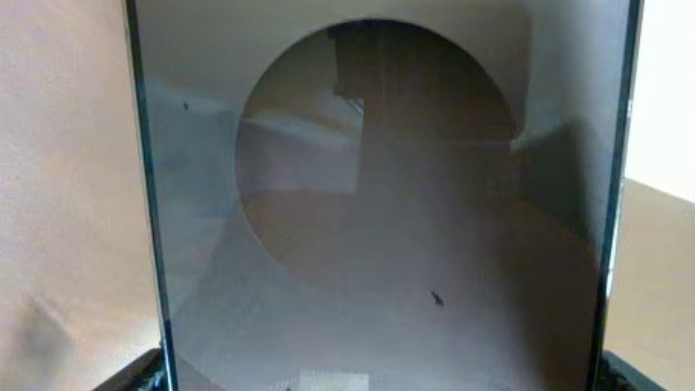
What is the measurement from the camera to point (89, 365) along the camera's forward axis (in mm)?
368

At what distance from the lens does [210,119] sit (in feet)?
0.276

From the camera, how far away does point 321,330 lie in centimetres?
8.9

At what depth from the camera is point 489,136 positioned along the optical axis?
0.079m

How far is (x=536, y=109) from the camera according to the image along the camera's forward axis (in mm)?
77

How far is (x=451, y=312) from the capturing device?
0.085 metres

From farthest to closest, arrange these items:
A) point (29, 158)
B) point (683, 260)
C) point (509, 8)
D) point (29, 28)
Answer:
point (683, 260) > point (29, 158) > point (29, 28) > point (509, 8)

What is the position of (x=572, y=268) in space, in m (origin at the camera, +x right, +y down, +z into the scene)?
(0.038, 0.012, 0.082)

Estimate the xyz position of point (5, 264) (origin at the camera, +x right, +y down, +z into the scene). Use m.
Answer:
(-0.188, 0.039, 0.289)

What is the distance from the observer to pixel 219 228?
88 millimetres

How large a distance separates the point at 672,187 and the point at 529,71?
0.983m

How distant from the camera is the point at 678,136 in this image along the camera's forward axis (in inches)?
28.35

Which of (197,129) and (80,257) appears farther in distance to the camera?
(80,257)

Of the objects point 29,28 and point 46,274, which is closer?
point 29,28

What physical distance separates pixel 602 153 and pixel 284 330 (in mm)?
62

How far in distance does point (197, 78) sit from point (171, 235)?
0.027 m

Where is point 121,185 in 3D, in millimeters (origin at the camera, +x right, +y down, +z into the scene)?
(-140, -6, 323)

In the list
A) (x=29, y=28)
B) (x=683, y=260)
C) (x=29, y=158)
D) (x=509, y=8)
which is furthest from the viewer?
(x=683, y=260)

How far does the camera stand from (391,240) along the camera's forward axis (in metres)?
0.084

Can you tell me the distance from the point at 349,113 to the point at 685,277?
0.938 m

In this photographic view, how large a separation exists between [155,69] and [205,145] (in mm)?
14
